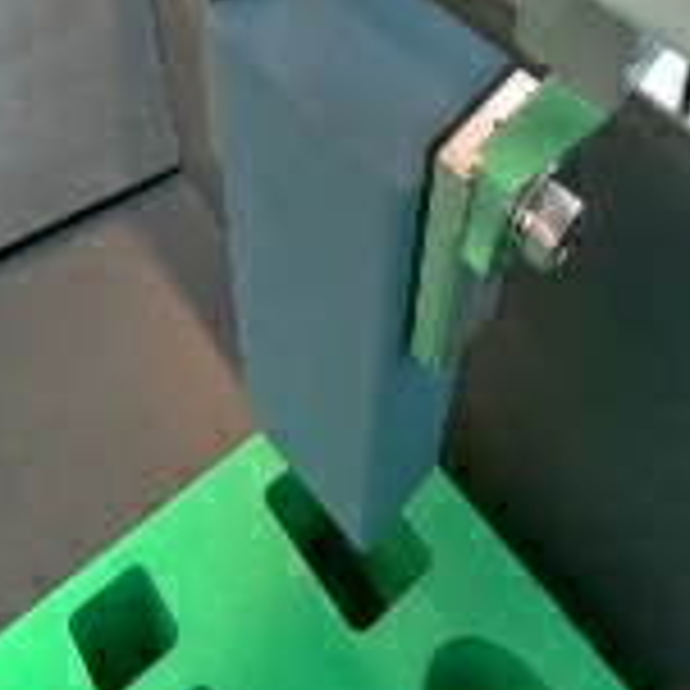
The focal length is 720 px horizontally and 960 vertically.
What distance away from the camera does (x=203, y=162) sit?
39.7cm

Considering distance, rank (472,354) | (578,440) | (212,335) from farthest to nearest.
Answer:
1. (212,335)
2. (472,354)
3. (578,440)

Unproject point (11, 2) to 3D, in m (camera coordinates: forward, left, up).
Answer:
(0.384, 0.184, 0.142)

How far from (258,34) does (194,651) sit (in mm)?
146

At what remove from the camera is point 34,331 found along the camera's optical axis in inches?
13.74

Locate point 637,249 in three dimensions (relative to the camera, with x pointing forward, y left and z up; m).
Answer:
(0.220, -0.088, 0.022)

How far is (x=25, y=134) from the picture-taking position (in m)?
0.382

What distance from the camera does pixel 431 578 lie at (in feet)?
0.762

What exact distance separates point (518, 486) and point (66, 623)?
16.1cm

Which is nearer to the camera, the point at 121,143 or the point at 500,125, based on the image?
the point at 500,125

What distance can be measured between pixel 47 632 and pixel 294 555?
79 millimetres

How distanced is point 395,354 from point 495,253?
0.116ft

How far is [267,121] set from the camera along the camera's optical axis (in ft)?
0.419

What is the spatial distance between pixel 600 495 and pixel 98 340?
0.237m

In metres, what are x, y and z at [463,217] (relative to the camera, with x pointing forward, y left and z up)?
(0.112, -0.018, 0.015)

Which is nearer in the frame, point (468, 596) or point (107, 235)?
point (468, 596)

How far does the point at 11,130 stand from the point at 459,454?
27.3 cm

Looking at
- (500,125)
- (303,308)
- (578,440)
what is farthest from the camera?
(578,440)

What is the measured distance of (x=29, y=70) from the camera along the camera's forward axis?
15.18 inches

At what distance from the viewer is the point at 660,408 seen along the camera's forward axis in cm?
22.1

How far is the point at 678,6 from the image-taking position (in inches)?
2.81

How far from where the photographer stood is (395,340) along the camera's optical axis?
0.141 meters

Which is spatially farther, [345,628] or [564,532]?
[564,532]
